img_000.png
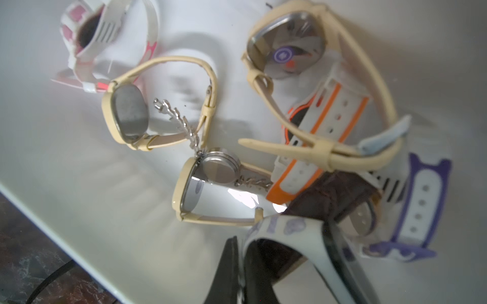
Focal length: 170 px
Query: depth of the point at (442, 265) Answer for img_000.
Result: Seen from the camera, the point at (442, 265) lies at a depth of 0.112 m.
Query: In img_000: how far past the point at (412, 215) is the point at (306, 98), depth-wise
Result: The depth of the point at (306, 98) exceeds that of the point at (412, 215) by 0.028 m.
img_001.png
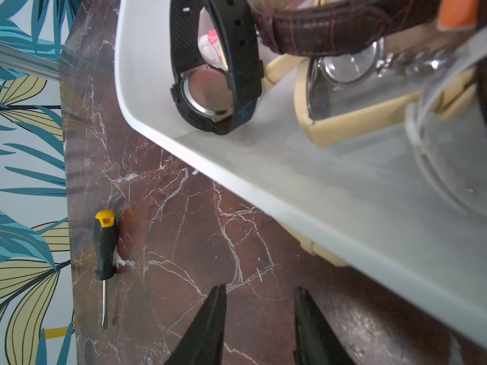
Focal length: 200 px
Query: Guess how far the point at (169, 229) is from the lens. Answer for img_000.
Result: In camera coordinates, the point at (169, 229) has a depth of 0.119 m.
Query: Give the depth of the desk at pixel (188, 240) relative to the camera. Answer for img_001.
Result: The desk at pixel (188, 240) appears at a camera distance of 0.197 m.
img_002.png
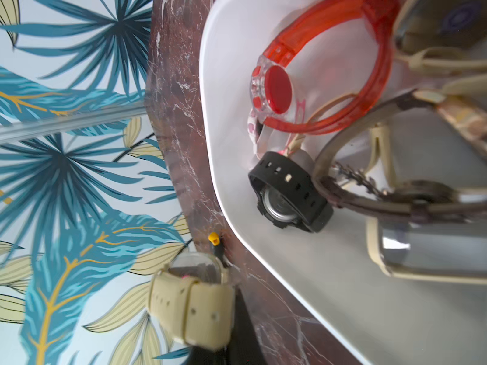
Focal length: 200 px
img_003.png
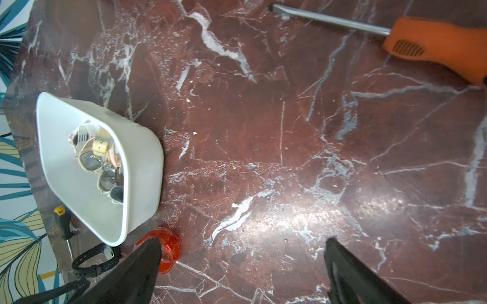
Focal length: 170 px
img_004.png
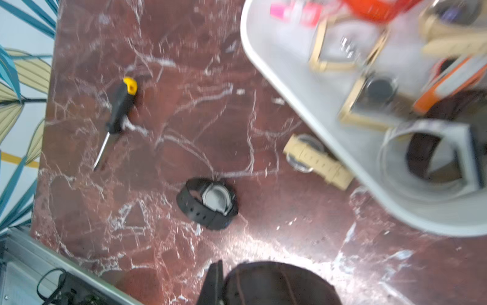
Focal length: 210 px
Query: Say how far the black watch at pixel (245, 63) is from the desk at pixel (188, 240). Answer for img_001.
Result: The distance from the black watch at pixel (245, 63) to the desk at pixel (188, 240) is 0.151 m.
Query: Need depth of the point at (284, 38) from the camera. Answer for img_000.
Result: By my estimate, the point at (284, 38) is 0.077 m from the camera.
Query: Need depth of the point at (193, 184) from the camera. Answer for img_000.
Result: Relative to the camera, the point at (193, 184) sits at a depth of 0.107 m.
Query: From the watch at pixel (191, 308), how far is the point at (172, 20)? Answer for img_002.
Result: distance from the watch at pixel (191, 308) to the point at (172, 20) is roughly 0.368 m
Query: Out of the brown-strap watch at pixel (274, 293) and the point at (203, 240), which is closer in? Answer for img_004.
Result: Between the point at (203, 240) and the brown-strap watch at pixel (274, 293), the nearer to the camera turns out to be the brown-strap watch at pixel (274, 293).
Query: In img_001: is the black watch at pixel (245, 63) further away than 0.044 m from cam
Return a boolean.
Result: true
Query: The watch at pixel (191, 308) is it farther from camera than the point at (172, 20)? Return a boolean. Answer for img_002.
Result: false
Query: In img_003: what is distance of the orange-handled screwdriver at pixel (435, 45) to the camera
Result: From the lens, the orange-handled screwdriver at pixel (435, 45) is about 0.104 m away.
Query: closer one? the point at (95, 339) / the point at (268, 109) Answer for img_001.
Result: Out of the point at (95, 339) and the point at (268, 109), closest to the camera is the point at (268, 109).
